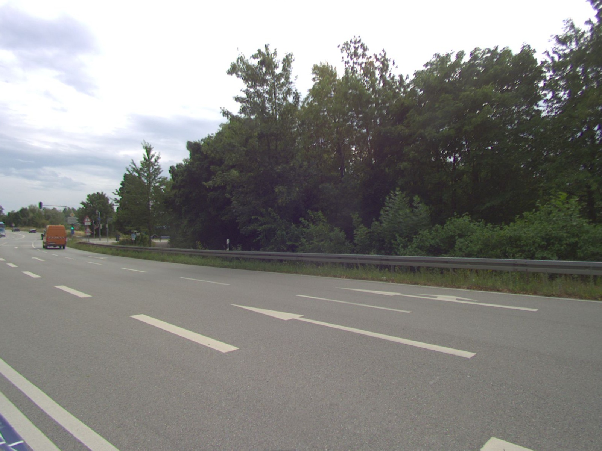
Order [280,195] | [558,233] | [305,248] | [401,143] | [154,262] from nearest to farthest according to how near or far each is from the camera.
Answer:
[558,233] < [305,248] < [280,195] < [401,143] < [154,262]

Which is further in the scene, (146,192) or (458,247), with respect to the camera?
(146,192)

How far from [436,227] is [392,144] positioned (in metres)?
8.13

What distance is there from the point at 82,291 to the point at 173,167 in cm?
2525

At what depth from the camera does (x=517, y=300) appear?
8356 millimetres

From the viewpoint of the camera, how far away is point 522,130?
17.1 m

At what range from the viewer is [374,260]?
13.0 m

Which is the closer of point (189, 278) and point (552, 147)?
point (189, 278)

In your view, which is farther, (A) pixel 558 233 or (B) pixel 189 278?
(B) pixel 189 278

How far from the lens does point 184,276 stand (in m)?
14.5

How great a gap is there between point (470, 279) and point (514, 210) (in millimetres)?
8206

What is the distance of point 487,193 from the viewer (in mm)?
17395

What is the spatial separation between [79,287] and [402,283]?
31.3 ft

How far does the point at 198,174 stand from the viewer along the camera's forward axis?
99.6 ft

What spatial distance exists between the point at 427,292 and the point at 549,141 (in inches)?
492

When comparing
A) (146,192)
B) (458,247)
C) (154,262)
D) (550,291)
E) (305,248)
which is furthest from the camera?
(146,192)

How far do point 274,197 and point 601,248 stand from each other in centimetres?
1226

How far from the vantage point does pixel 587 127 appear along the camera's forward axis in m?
16.3

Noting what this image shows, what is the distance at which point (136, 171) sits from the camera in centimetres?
3312

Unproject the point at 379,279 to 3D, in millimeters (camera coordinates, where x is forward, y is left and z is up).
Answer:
(12199, -2515, -1699)

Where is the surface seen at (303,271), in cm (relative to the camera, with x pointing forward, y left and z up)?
(1495, -10, -176)

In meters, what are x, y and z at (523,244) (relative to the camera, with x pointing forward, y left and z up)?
(11.27, -6.47, -0.54)

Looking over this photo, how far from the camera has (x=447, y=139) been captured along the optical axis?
1683 centimetres
